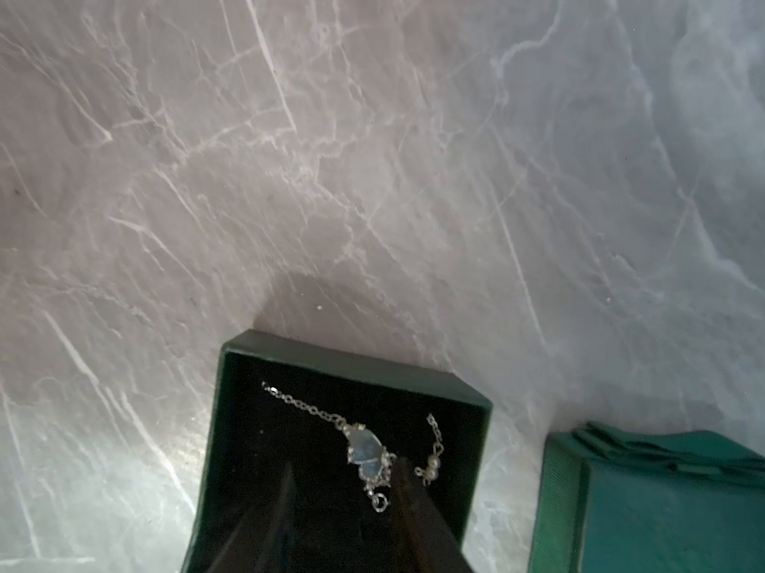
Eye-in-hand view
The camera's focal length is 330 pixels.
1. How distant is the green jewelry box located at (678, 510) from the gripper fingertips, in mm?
120 mm.
